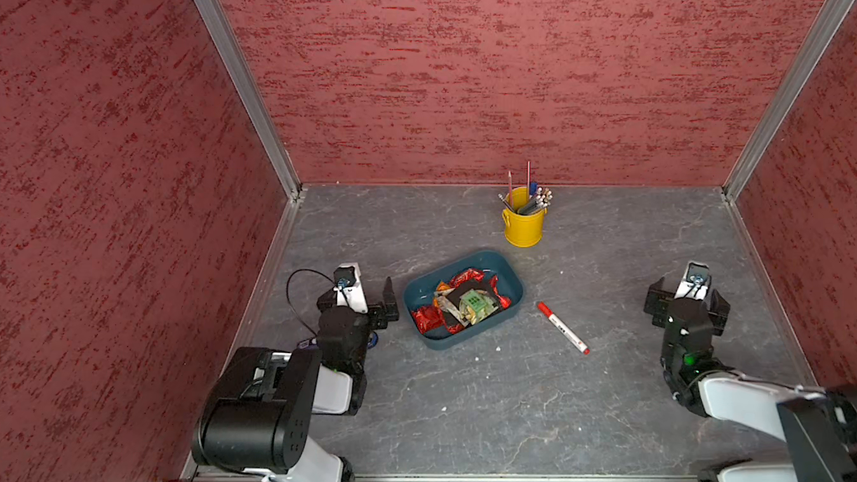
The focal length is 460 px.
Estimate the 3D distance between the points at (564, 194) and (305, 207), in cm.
68.8
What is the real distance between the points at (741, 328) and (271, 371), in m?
0.91
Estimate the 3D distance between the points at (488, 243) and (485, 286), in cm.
15.7
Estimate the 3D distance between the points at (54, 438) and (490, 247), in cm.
79.7
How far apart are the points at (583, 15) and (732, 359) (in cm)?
75.9
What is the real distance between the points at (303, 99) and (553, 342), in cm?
78.9
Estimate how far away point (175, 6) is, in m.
0.82
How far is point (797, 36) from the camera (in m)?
0.95
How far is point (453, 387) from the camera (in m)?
0.90
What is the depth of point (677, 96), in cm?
105.8
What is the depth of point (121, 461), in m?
0.69
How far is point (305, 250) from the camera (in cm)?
110.8
